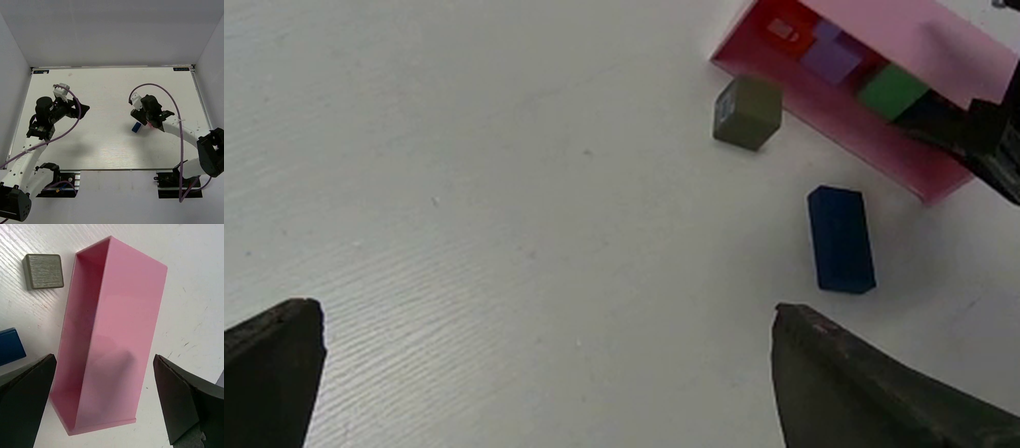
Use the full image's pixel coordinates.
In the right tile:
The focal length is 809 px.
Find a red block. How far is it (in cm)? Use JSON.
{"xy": [776, 38], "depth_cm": 48.9}
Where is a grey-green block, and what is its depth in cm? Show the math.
Position in the image: (748, 113)
Edge pixels: (714, 102), (781, 124)
Size in pixels = √((781 - 714)² + (124 - 102)²) = 71 px
Physical size ≈ 4.1 cm
Depth = focal length × physical size / size in pixels = 809 × 4.1 / 71 = 46.7 cm
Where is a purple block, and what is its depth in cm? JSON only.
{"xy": [830, 54], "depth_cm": 48.5}
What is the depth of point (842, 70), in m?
0.49
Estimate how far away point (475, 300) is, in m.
0.39
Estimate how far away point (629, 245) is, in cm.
42.5
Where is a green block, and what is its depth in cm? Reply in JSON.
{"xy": [891, 93], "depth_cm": 48.6}
